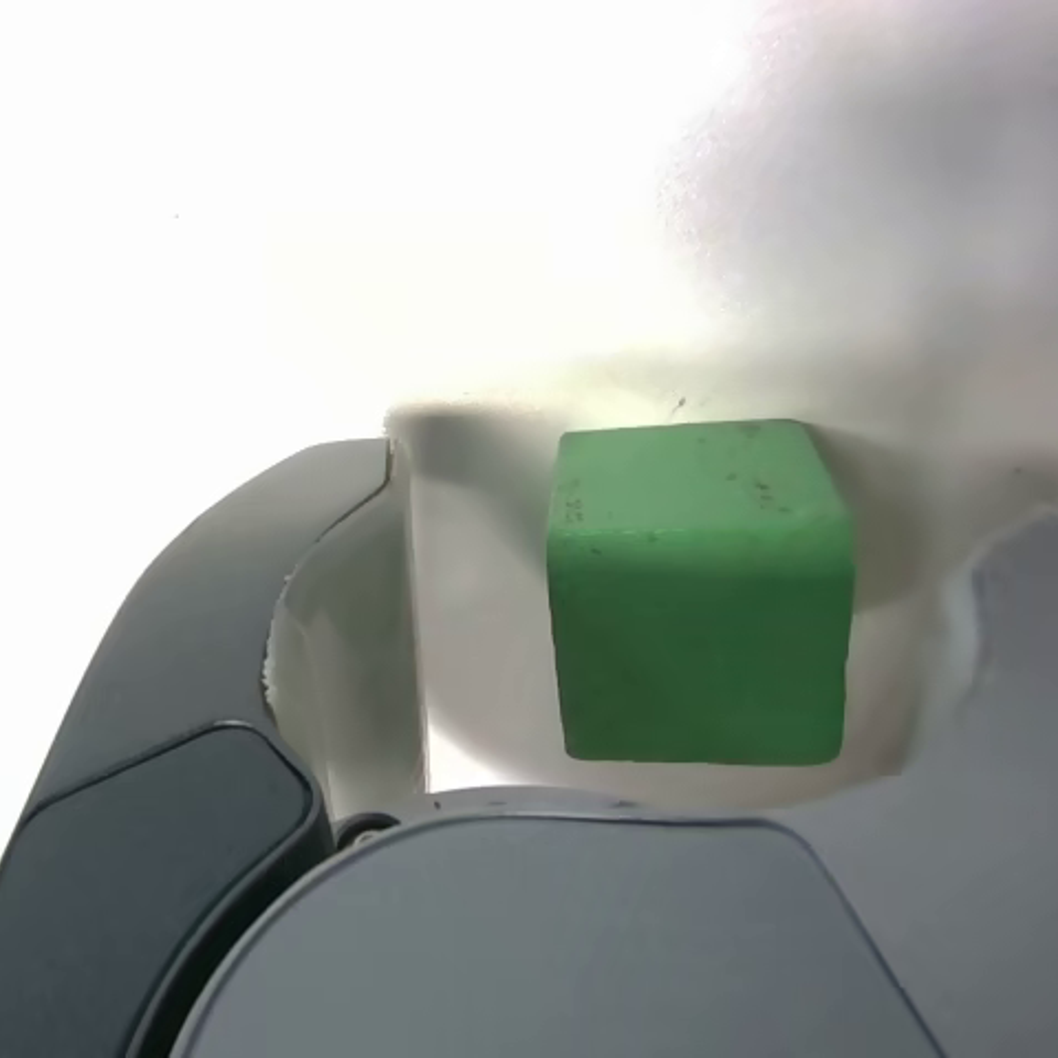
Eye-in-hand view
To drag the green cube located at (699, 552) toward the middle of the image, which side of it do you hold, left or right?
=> Left.
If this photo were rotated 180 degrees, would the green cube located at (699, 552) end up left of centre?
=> Yes.
